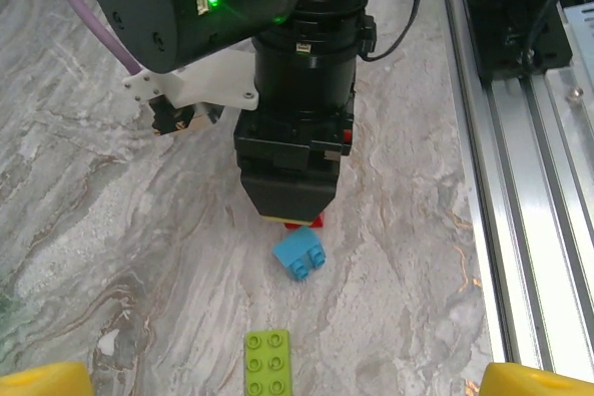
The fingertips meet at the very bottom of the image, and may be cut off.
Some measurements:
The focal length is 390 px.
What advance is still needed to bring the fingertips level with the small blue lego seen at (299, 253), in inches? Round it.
7 in.
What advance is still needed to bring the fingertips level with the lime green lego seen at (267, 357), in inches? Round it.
6 in.
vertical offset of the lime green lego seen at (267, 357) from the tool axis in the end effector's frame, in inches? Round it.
5 in down.
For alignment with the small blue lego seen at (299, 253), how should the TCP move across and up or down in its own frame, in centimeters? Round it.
1 cm to the right and 6 cm down.
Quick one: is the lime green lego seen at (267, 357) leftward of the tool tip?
Yes.
